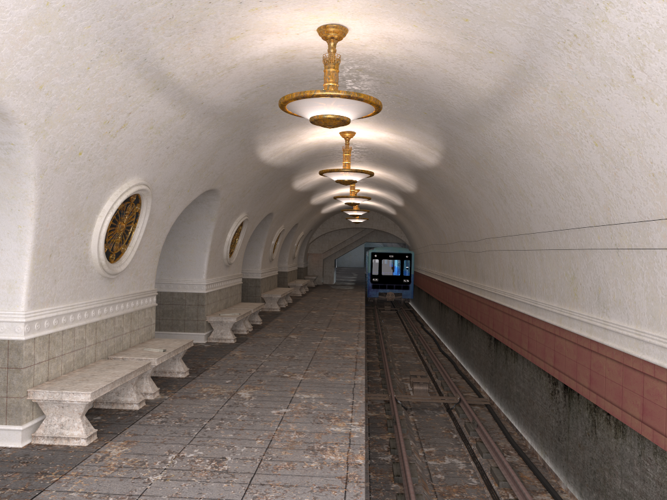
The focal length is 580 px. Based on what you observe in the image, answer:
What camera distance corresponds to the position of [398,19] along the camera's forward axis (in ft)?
17.0

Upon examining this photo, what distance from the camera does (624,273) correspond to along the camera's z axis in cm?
542

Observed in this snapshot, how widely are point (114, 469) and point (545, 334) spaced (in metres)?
5.70

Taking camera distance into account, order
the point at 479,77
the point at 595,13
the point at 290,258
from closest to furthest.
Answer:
1. the point at 595,13
2. the point at 479,77
3. the point at 290,258

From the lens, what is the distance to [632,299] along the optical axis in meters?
5.32

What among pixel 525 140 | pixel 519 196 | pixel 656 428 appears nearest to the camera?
pixel 656 428

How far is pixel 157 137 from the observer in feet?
21.3

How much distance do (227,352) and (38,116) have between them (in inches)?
255

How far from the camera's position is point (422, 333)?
821 inches

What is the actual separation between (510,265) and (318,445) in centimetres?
545

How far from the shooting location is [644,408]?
5102 millimetres

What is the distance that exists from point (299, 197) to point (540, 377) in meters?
10.4

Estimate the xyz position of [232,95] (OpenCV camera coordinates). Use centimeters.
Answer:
(-120, -184, 687)

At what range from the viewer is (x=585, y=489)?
21.8 ft

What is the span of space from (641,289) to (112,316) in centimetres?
579

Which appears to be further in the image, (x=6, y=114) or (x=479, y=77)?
(x=479, y=77)

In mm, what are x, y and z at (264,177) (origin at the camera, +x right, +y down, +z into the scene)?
(-1420, -1501, 11939)

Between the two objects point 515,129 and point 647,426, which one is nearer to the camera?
point 647,426

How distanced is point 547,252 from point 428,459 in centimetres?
344

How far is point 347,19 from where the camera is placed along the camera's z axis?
536 centimetres

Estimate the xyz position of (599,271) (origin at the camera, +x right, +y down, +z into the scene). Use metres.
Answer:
(2.76, 0.22, 5.99)

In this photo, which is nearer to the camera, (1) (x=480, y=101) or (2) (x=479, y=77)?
(2) (x=479, y=77)

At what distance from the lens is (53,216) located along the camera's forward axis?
5442 millimetres
